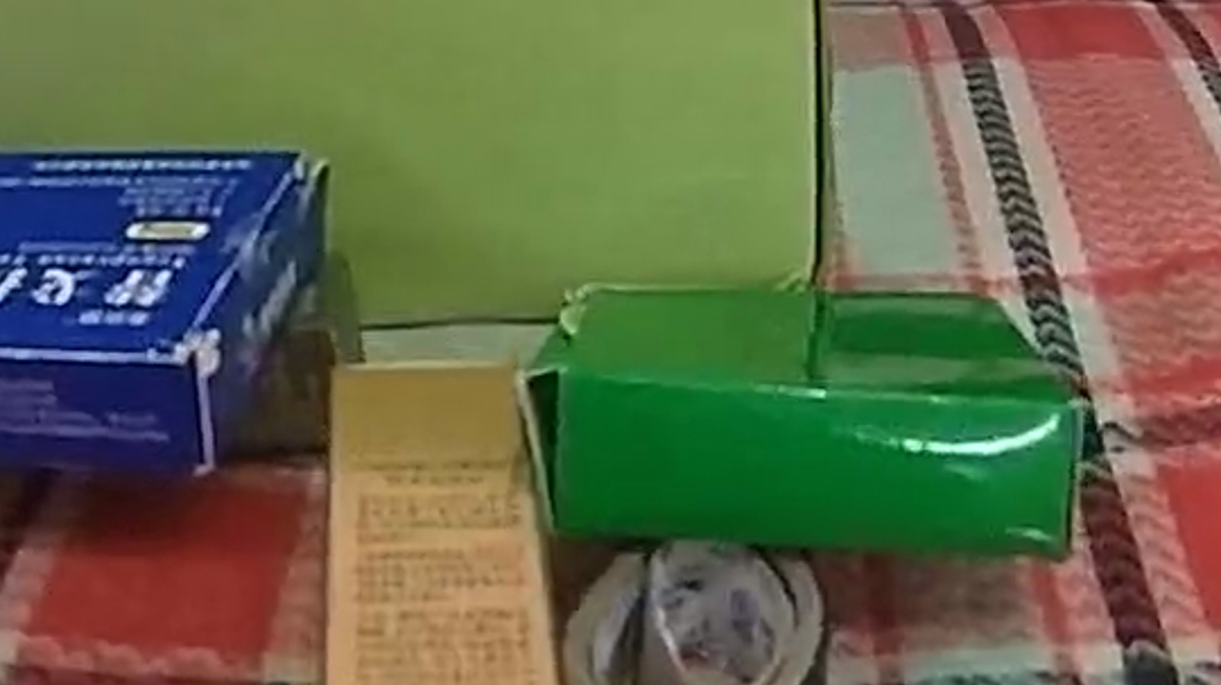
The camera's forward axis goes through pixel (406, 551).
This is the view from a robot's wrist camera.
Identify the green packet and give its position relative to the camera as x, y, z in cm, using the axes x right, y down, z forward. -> (2.9, -0.6, 18.8)
